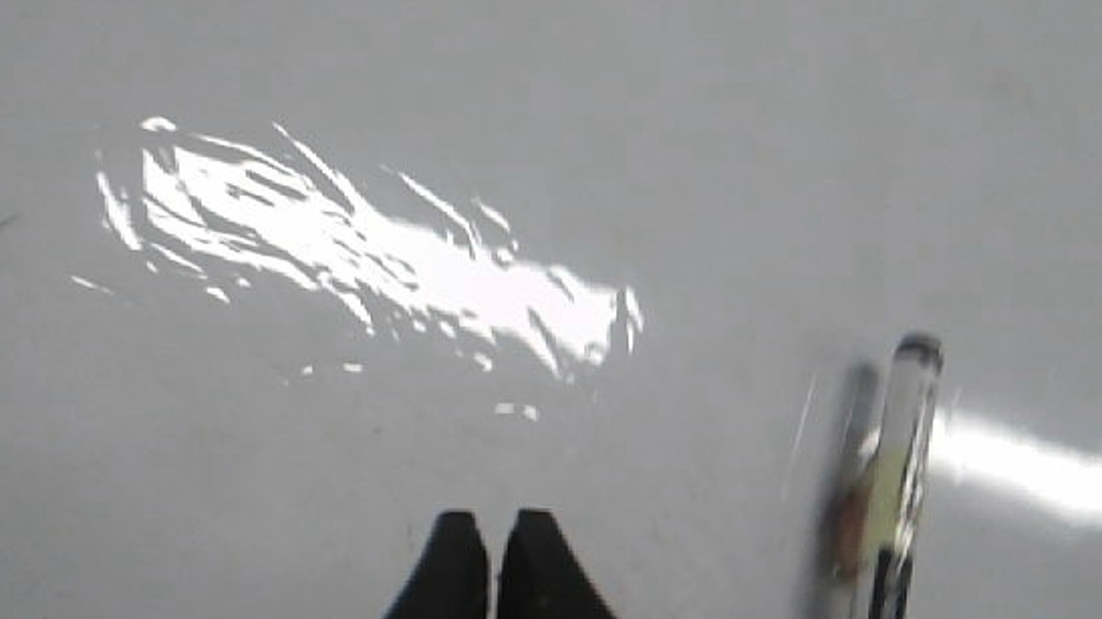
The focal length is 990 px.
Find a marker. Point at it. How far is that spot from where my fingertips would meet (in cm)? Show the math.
Where the fingertips would meet: at (495, 583), depth ≈ 11.6 cm
Marker: at (897, 462), depth ≈ 31.9 cm
Forward = object depth - fingertip depth = 31.9 - 11.6 = 20.3 cm
Right of the fingertips ≈ 12.8 cm
Down from the fingertips ≈ 1.9 cm
Total distance = √(forward² + right² + down²) = √(20.3² + 12.8² + 1.9²) = 24.1 cm
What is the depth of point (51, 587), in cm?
22.4
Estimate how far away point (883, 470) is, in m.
0.319
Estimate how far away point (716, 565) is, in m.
0.312
